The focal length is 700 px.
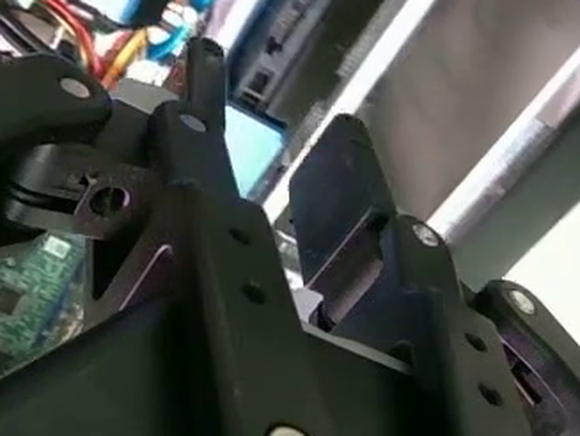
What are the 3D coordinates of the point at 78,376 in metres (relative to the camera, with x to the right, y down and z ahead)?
(-0.021, 0.016, 0.070)

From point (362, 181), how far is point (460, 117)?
0.457ft

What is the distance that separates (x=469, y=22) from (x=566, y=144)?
12.1cm

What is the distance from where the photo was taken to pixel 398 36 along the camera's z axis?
0.621ft

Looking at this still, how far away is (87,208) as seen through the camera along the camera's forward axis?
0.105 meters

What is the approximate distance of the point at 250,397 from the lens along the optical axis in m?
0.070

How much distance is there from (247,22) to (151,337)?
0.132 m

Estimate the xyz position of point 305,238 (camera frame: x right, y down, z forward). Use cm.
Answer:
(0.3, 0.4, 14.2)

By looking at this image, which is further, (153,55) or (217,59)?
(153,55)

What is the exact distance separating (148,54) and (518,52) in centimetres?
14.0

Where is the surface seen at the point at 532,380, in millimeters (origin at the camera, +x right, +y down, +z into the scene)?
(37, 25, 115)

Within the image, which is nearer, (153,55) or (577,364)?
(577,364)

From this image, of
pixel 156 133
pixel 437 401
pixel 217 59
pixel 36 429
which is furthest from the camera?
pixel 217 59

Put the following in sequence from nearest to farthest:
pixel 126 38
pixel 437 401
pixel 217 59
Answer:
pixel 437 401 → pixel 217 59 → pixel 126 38

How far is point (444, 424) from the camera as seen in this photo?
0.084 meters

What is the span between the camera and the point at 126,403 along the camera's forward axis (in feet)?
0.231

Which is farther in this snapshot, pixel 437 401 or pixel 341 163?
pixel 341 163

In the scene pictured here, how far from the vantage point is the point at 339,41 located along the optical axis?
0.190 m

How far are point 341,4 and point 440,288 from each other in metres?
0.098

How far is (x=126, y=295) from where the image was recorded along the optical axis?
0.332 ft

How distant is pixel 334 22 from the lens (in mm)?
187

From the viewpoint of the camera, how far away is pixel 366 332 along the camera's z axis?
0.383 ft
